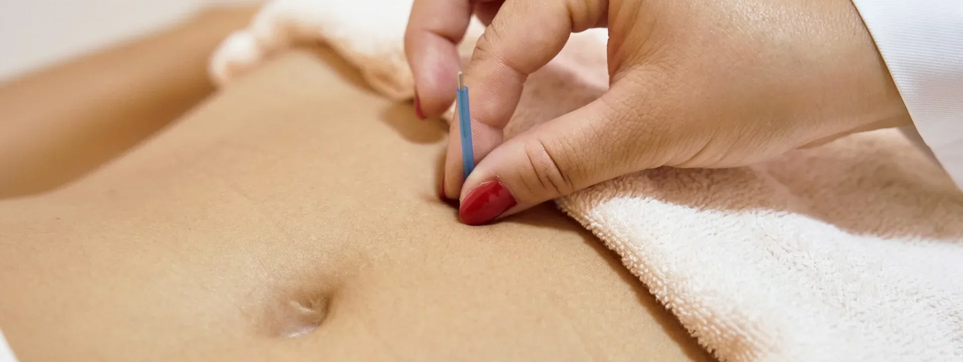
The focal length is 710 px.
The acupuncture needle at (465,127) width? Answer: roughly 0.003 m
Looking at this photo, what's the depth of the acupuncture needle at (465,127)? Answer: roughly 0.181 m
